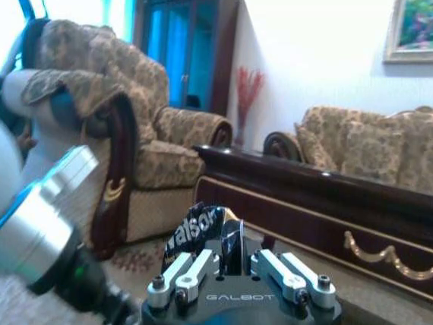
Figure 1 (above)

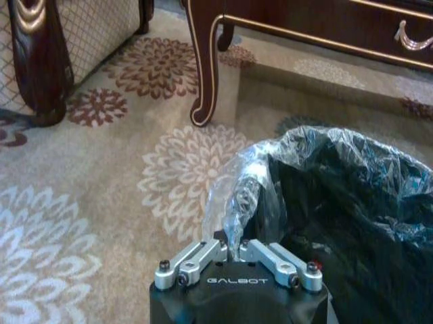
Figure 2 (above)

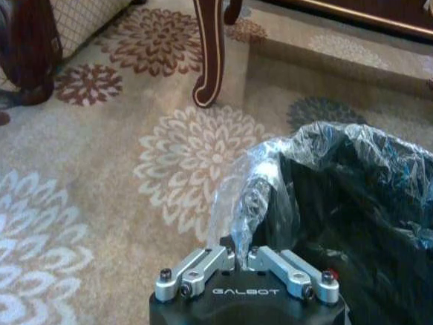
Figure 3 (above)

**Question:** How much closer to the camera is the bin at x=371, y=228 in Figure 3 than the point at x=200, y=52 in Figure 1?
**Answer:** 3.05 metres

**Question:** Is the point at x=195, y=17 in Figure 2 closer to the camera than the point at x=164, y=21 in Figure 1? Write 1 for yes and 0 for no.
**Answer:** 1

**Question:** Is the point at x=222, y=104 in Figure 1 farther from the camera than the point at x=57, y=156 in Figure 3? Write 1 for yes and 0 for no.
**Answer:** 1

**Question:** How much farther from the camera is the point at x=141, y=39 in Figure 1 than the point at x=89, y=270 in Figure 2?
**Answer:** 3.39 metres

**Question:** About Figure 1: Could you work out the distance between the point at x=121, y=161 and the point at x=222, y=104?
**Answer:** 2.25 metres

